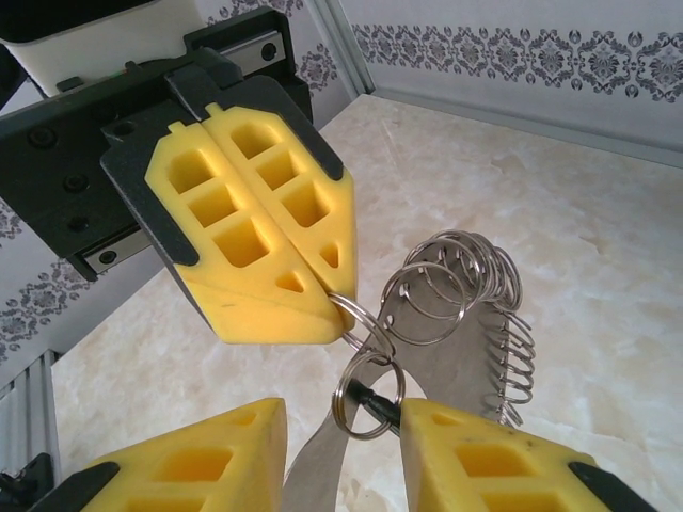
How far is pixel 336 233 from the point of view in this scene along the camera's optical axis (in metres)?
0.104

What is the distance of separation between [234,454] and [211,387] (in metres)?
0.458

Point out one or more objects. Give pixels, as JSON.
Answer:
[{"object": "keyring", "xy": [338, 405]}]

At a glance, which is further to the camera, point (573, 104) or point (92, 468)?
point (573, 104)

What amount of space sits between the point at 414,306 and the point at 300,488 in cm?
5.5

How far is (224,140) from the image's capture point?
0.108m

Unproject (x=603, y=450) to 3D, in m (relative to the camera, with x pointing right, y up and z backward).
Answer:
(0.184, -0.134, -0.292)

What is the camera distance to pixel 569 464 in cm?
6.2

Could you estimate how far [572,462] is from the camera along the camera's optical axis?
0.063 m

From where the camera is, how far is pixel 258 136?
0.376ft

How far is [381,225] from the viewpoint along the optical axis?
534 mm

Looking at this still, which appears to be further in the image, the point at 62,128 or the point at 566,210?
the point at 566,210

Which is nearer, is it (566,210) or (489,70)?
(566,210)

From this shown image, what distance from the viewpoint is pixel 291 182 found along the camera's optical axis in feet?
0.352

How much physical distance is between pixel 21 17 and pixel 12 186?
4.1 cm

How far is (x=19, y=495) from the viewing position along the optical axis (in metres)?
0.488

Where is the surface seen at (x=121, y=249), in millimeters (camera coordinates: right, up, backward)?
(-79, 4, -150)

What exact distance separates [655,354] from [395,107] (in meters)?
0.524
